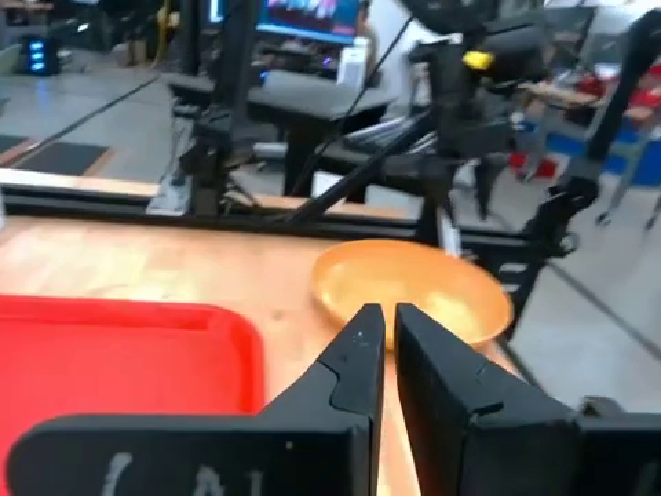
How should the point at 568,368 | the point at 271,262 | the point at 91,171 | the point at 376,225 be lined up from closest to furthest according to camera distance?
the point at 271,262 → the point at 376,225 → the point at 568,368 → the point at 91,171

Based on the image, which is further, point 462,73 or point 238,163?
point 238,163

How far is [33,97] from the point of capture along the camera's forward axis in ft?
14.918

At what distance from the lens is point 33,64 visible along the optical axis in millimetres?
4889

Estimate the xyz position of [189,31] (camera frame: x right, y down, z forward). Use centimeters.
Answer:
(-34.0, -52.2, 108.3)

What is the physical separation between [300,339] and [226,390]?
4.20 inches

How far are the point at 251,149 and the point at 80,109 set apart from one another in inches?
178.51

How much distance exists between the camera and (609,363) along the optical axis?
1987 millimetres

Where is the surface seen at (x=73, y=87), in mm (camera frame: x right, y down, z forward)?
(-2854, -1782, 5025)

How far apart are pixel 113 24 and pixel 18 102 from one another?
1575 millimetres

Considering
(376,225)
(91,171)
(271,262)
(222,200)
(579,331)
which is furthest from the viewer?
(91,171)

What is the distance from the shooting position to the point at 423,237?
749mm

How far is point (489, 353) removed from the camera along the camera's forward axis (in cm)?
50.6

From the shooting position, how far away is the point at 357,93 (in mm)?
1340

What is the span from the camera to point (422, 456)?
0.261 ft

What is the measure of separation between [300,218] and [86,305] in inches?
13.91

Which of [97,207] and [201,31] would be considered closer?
[97,207]

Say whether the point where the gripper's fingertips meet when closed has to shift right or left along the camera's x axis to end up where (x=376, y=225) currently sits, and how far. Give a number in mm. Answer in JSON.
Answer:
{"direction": "right", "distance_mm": 66}

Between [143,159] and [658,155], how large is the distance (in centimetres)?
454.4

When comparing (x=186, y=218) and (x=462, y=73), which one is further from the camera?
(x=186, y=218)

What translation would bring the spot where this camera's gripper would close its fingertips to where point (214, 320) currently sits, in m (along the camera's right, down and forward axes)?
(-0.135, 0.055, 0.358)

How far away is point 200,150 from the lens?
0.639m

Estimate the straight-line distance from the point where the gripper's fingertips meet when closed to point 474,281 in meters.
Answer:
0.521

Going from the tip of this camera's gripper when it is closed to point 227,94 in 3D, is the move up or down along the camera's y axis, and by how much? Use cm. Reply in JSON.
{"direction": "up", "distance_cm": 23.2}

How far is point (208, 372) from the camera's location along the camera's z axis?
1.361ft

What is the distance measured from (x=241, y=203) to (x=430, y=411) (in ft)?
2.230

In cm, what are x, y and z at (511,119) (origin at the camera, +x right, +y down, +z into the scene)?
(20.1, -14.3, 48.9)
